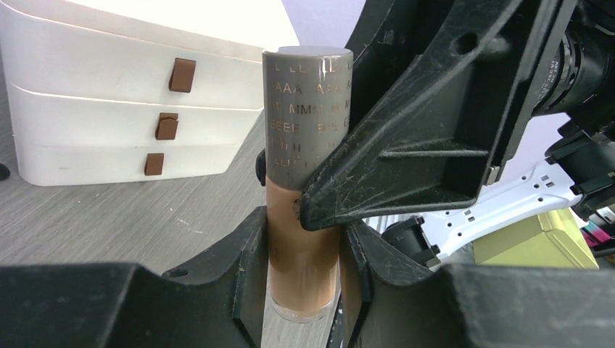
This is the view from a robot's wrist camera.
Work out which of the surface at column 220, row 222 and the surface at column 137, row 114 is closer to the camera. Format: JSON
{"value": "surface at column 137, row 114"}
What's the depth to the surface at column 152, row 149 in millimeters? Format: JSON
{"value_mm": 399}
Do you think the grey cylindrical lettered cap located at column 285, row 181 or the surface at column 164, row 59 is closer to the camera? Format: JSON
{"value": "grey cylindrical lettered cap located at column 285, row 181"}
